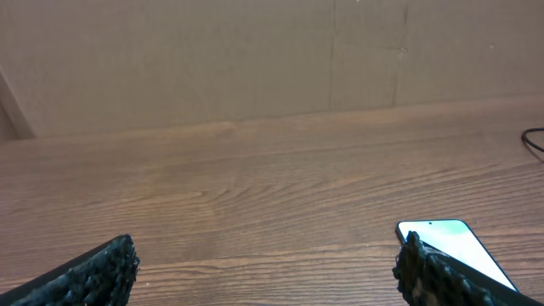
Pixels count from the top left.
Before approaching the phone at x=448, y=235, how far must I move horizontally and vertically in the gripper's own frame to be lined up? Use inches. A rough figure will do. Right by 7 inches; down by 5 inches.
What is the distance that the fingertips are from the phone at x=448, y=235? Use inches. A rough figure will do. Approx. 11 inches.
